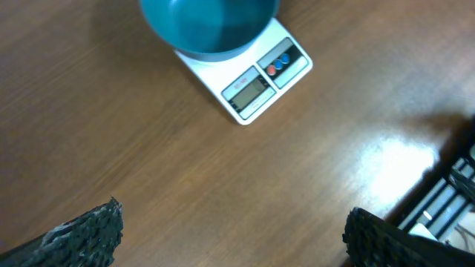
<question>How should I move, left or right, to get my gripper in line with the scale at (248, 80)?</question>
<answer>Right.</answer>
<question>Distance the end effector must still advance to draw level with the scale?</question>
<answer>Around 29.0 centimetres.</answer>
